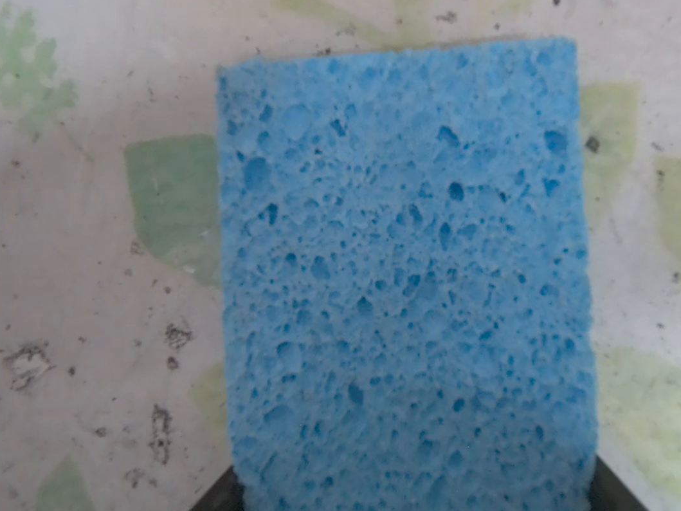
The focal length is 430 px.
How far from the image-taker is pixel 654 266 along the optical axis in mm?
87

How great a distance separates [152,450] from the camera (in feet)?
0.375

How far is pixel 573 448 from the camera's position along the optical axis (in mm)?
76

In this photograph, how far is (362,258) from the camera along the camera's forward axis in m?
0.086

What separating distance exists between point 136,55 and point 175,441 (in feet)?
0.289

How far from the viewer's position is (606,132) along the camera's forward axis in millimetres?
90

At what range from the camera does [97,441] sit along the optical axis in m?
0.117

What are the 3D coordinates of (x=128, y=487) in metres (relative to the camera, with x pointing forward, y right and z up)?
(0.115, -0.048, -0.051)

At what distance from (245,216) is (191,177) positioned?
0.098 ft

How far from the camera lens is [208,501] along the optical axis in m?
0.087

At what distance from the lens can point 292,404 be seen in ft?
0.286

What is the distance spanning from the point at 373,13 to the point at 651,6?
66 mm

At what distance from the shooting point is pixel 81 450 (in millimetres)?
118

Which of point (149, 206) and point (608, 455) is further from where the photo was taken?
point (149, 206)

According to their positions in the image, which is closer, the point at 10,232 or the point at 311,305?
the point at 311,305

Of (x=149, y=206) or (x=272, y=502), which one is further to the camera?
(x=149, y=206)

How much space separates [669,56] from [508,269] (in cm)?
6.4

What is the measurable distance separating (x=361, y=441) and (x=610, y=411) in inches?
2.22

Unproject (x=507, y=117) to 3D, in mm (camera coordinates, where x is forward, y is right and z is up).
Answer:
(81, 33, 26)

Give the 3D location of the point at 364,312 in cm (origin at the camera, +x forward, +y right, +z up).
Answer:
(8.5, 0.5, -1.0)

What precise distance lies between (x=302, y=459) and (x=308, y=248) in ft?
0.122
